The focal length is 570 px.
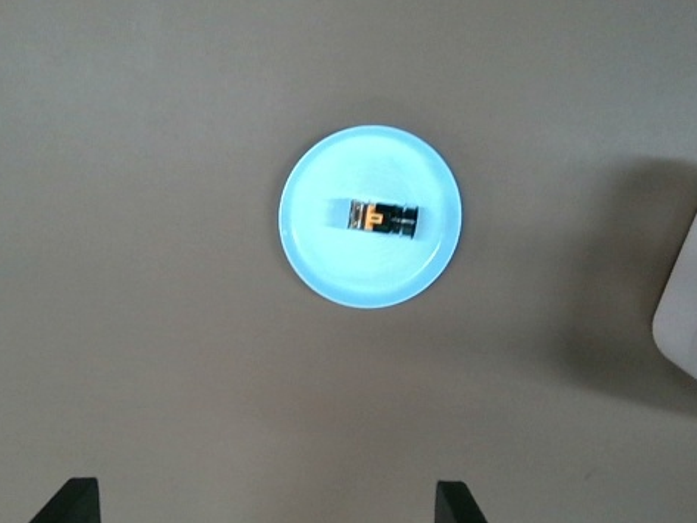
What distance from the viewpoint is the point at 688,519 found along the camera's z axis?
2.223 feet

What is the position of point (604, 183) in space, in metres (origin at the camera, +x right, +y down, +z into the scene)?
(0.259, -0.078, 0.606)

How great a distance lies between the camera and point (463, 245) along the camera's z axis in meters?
0.61

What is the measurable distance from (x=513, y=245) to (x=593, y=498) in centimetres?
31.9

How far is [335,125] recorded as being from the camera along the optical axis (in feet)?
1.93

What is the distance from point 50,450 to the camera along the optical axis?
0.64 m

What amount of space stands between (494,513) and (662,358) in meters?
0.26

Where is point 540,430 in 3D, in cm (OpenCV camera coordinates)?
(21.6, 19.2, 65.3)

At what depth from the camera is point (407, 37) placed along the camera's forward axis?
1.886 feet

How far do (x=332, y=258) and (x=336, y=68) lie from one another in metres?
0.19

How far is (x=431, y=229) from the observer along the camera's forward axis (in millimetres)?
601

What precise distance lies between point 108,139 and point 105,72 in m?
0.07

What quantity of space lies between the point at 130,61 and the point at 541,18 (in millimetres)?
405

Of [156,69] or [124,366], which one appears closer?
[156,69]

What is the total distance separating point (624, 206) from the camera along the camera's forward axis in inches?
24.03

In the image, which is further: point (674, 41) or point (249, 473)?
point (249, 473)

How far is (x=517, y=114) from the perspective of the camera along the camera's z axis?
0.59 metres

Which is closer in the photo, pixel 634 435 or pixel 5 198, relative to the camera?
pixel 5 198

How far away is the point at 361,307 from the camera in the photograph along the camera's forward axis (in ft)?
1.99

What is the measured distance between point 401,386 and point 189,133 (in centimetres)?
35.6

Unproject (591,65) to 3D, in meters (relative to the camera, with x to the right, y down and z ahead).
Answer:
(0.235, -0.190, 0.585)
